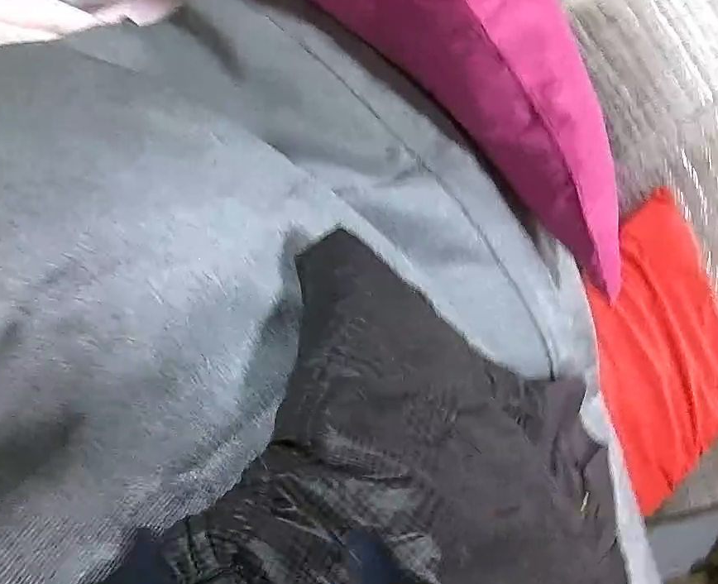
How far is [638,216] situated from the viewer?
67.9 cm

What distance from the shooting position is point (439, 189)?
35.6cm

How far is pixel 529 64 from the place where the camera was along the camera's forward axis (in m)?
0.286

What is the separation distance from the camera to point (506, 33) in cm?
27.2

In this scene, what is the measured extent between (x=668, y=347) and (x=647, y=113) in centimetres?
34.6

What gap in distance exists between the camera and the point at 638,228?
668 mm

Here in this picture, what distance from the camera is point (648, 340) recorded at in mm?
641

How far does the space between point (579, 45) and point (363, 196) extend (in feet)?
1.900

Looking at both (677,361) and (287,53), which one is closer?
(287,53)

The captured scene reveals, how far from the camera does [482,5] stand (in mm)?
258

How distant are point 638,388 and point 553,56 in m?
0.508

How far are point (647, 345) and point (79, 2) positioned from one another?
28.90 inches

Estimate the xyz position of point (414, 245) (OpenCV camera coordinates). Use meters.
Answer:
(0.038, -0.032, 0.344)

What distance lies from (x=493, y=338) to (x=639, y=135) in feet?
1.783

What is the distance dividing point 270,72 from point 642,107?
62.4cm

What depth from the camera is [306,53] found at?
12.39 inches

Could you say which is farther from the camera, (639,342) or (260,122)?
(639,342)

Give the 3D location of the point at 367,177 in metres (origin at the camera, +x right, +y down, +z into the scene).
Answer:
(0.008, -0.076, 0.334)

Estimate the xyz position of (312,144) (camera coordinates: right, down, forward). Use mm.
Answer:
(-27, -96, 320)

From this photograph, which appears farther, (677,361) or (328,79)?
(677,361)

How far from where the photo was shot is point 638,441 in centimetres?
62.5
